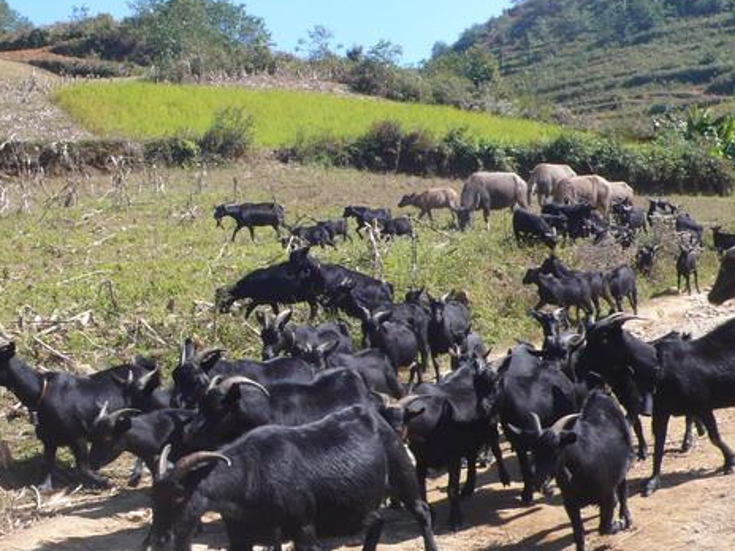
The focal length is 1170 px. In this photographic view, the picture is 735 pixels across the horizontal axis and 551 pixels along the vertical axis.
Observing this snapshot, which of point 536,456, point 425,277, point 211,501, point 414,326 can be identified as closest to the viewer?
point 211,501

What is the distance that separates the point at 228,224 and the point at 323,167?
12869mm

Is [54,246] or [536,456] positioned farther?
[54,246]

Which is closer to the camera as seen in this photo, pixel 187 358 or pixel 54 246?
pixel 187 358

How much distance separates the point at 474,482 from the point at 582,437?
2.15m

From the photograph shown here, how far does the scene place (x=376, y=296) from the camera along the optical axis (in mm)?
15532

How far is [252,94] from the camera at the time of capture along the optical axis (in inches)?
1821

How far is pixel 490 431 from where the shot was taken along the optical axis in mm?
10253

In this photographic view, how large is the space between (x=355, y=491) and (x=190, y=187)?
22.6 meters

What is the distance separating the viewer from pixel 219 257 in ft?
63.8

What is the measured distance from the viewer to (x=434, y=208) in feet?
97.9

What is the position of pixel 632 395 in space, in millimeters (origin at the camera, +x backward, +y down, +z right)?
(-11138, 1123, 2489)

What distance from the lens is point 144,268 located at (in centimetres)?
1821

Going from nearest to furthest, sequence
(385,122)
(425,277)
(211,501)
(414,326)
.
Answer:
(211,501) → (414,326) → (425,277) → (385,122)

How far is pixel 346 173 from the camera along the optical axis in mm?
36752

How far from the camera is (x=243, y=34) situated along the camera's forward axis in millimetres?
75555

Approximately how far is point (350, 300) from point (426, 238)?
29.4 ft

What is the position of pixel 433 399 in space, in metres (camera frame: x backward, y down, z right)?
(-9.86, 1.04, 0.55)

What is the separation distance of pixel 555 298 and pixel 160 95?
29310 mm

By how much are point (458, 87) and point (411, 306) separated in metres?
41.8

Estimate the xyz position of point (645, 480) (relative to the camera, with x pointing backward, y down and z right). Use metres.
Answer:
(-10.44, 1.81, 2.44)

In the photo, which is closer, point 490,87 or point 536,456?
point 536,456

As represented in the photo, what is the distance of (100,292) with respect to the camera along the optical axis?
52.7 feet
